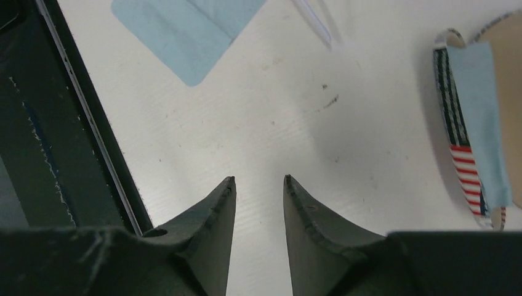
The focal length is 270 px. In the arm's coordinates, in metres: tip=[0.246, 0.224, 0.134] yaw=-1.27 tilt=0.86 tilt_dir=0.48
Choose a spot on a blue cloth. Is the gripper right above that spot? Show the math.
Blue cloth: at (472, 64)
Spot straight below the gripper: (284, 164)
Offset right in the image: about 0.153 m
Offset up in the image: about 0.084 m
Image right, in the arm's axes = (cos(yaw), sin(yaw)) = (cos(-1.27), sin(-1.27)) = (0.296, -0.955)
Image up, in the arm's axes = (-sin(yaw), cos(yaw)) = (0.955, 0.296)
Move = offset right * image right + offset up * image up = 0.153 * (0.296, -0.955) + 0.084 * (0.955, 0.296) = (0.126, -0.121) m
New position = tip + move = (0.246, 0.224) + (0.126, -0.121) = (0.372, 0.103) m
Distance to move = sqrt(0.126^2 + (-0.121)^2) = 0.175 m
Lined up (within 0.02 m)? 0.175 >= 0.02, so no
